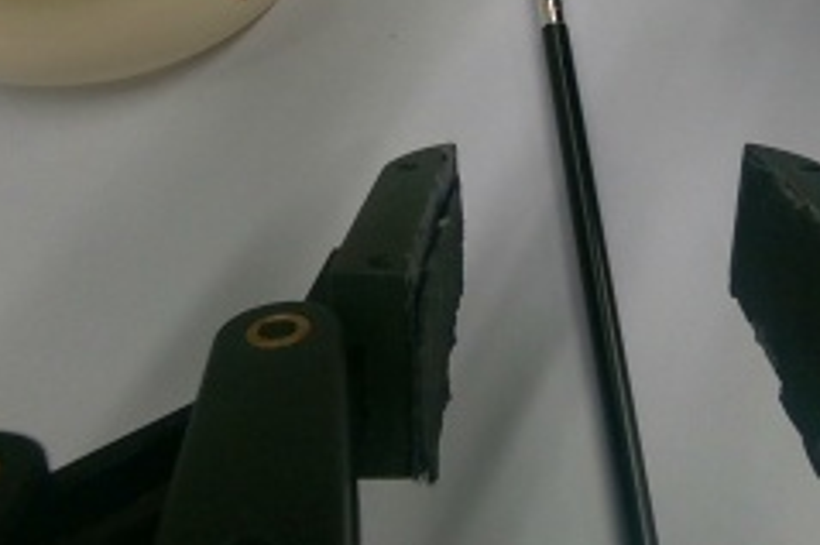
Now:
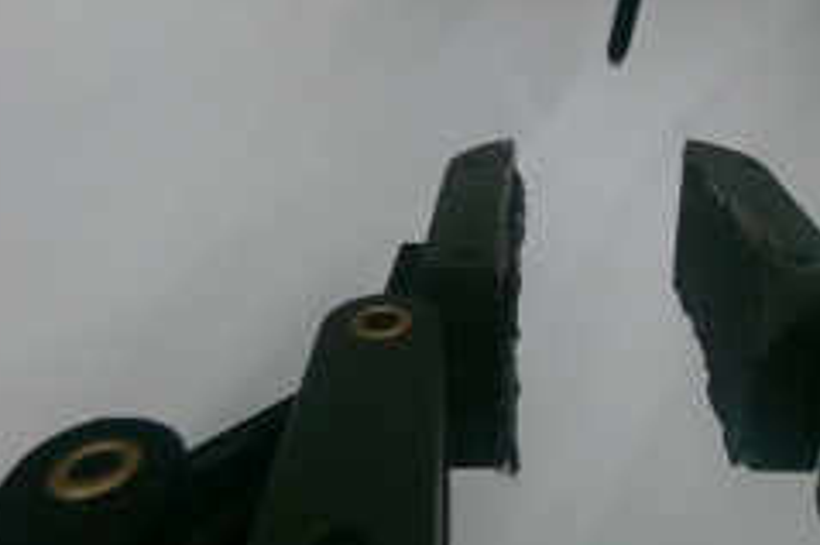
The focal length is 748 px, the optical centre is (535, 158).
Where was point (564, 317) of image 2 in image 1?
out of view
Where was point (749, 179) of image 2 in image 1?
on the gripper
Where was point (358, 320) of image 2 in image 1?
on the gripper
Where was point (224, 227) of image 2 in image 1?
out of view
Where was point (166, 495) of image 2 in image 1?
on the gripper
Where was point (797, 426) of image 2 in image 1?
on the gripper
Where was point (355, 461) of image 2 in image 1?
on the gripper
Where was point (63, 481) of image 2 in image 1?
on the gripper
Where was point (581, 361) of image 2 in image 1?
out of view
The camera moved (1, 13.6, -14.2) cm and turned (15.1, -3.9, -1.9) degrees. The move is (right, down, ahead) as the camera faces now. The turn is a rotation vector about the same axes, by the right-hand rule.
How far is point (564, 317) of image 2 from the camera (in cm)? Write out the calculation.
Same point in image 1: out of view, so can't triangulate
Depth by eye ≈ 20.3 cm
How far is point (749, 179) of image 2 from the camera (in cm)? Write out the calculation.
Same point in image 1: it moves with the camera, so can't triangulate
Depth by eye ≈ 9.3 cm
